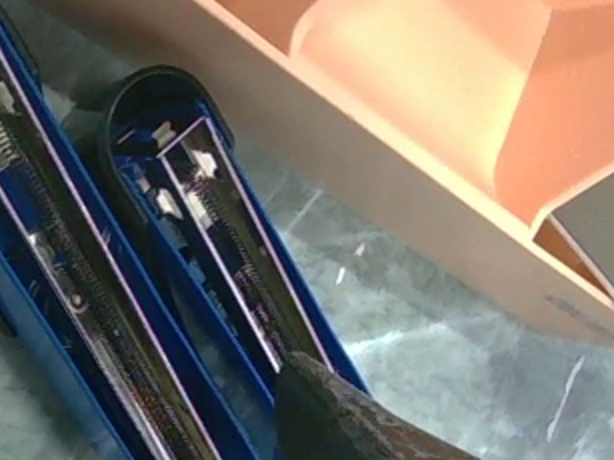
Query: What depth would a depth sensor at the camera report for point (597, 145)? (in centimeters) Answer in JSON.
Result: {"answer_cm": 20.5}
Query: Find the distance between point (1, 25) and the camera. (in centimeters) Answer in JSON.
Result: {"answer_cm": 14.3}
Query: Determine whether point (35, 319) is located at a distance greater than 28 cm from the camera. Answer in JSON.
Result: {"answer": false}
